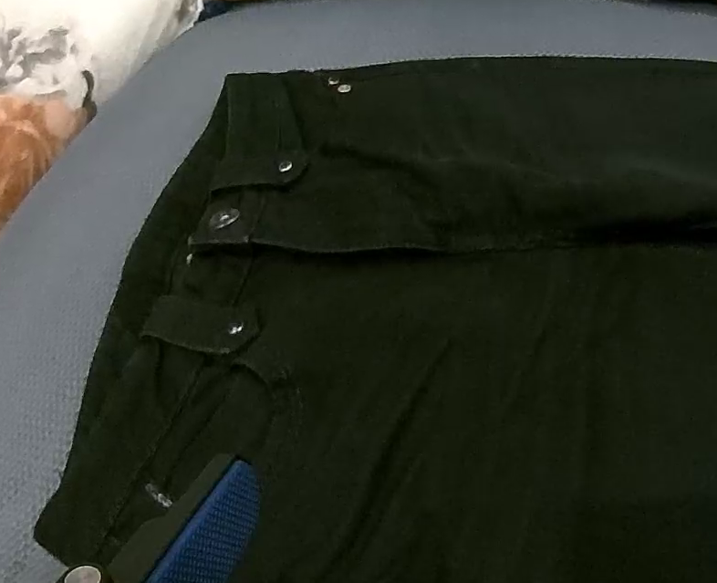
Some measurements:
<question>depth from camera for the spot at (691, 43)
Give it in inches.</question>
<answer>14.5 inches</answer>
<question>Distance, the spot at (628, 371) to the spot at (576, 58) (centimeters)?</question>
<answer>26.3 centimeters</answer>
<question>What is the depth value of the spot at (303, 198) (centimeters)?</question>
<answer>30.1 centimeters</answer>
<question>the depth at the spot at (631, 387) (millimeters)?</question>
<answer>203 millimeters</answer>
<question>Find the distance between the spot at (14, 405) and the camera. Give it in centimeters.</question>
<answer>27.3 centimeters</answer>
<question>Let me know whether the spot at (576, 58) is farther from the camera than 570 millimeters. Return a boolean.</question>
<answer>false</answer>
